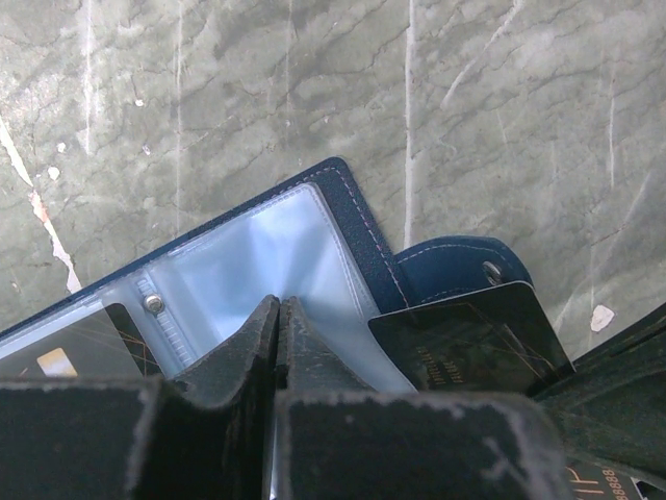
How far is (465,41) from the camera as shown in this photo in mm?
156

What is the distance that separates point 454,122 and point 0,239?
0.16 m

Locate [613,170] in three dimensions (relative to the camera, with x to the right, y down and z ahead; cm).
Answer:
(10.2, -2.9, 17.1)

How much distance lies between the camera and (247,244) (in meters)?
0.14

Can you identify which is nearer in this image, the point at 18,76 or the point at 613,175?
the point at 18,76

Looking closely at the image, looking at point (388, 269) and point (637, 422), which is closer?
point (637, 422)

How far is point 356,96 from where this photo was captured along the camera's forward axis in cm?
15.2

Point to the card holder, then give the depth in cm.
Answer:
(349, 224), 15.2 cm

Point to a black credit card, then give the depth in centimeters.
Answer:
[468,339], 13.2 centimeters

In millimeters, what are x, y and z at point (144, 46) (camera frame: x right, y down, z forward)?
(-61, -65, 139)

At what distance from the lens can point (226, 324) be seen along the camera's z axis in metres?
0.15

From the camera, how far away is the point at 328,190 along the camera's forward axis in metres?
0.15

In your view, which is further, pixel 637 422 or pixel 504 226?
pixel 504 226

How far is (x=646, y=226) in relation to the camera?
0.18 metres

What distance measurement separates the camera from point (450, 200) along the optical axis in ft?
0.53

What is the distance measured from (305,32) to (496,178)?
83 mm

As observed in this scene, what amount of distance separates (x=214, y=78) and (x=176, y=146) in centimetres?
2.5

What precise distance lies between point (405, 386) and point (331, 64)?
11.2 centimetres

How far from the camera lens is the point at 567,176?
16.9 centimetres
